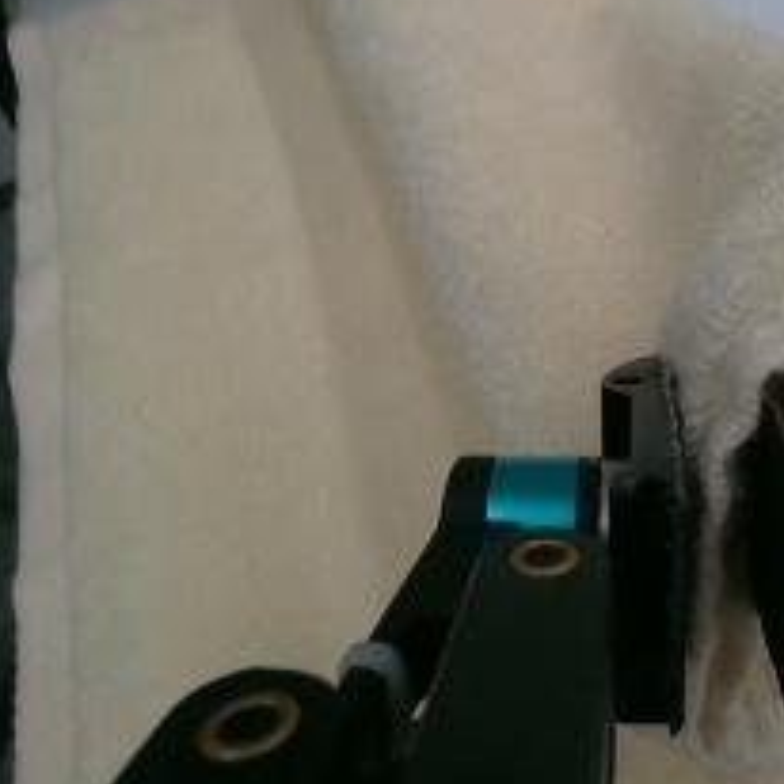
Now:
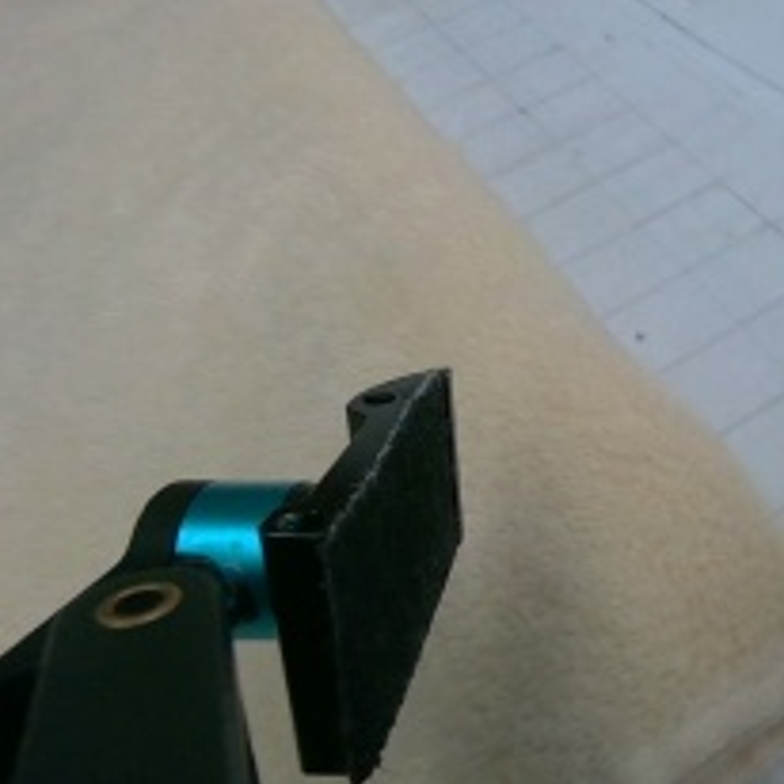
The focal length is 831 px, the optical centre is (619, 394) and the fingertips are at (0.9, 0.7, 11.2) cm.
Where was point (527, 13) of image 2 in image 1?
[752, 11]
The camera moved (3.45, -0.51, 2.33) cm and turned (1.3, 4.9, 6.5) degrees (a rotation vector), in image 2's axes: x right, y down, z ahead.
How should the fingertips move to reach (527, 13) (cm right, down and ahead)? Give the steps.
In image 1: (752, 11)
Lens distortion: small
Without the rotation = (752, 11) rotated by (-1.3, -4.9, -6.5) degrees = (637, 28)
Disparity in x = 637 - 527 = 110 px
Pixels from centre = 637 - 619 = 18 px
Depth = (focal length * move right - pixels from centre * move ahead) / disparity = (831 * 3.45 - 18 * 2.33) / 110 = (2866.95 - 41.94) / 110 = 2825.01 / 110 = 25.7 cm
Right of the camera = (x - centre x) * depth / focal length = (527 - 619) * 25.7 / 831 = -2.8 cm
Down from the camera = (y - centre y) * depth / focal length = (13 - 394) * 25.7 / 831 = -11.8 cm
Offset = (right, down, depth) - fingertips = (-2.8, -11.8, 25.7) - (0.9, 0.7, 11.2) = (-3.7, -12.5, 14.5) cm
Would closing now pinch that exact spot? no
